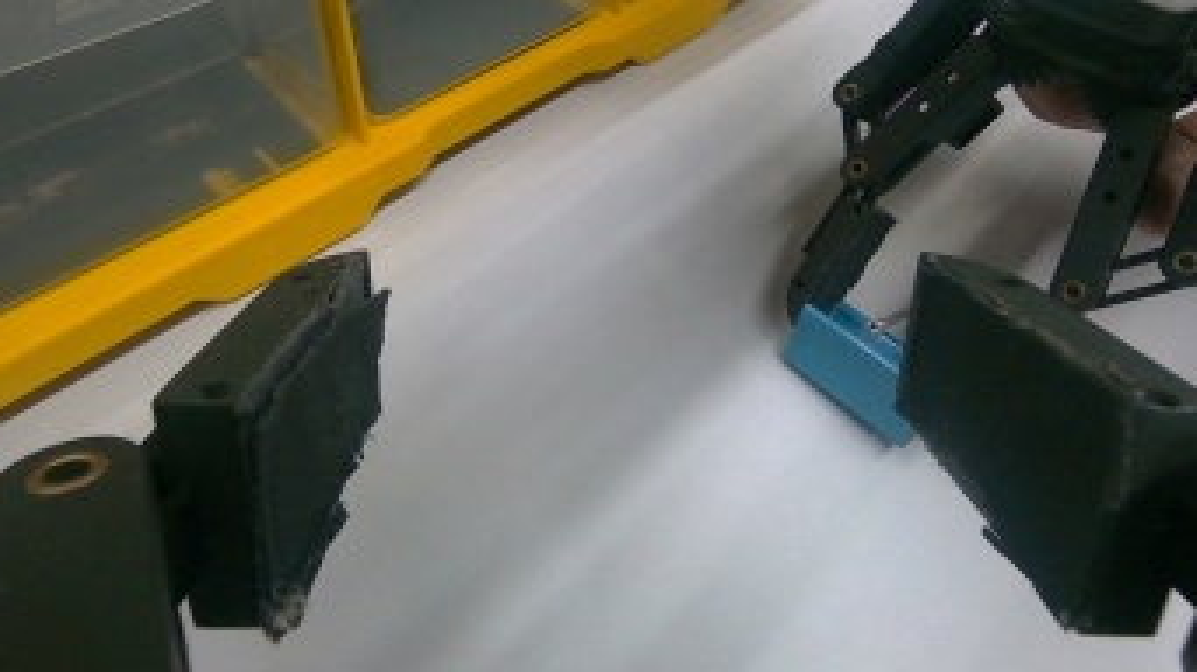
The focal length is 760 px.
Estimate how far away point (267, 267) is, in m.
0.231
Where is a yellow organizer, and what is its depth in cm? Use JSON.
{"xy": [173, 43], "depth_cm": 18.3}
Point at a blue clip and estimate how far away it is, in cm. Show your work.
Position in the image: (845, 355)
Edges: (838, 399), (888, 332)
Size in the image = sqrt((888 - 838)**2 + (399 - 332)**2) = 84 px
True size ~ 2.3 cm
Depth = focal length * true size / size in the image = 760 * 2.3 / 84 = 20.8 cm
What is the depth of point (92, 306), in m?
0.197
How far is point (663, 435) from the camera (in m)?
0.207
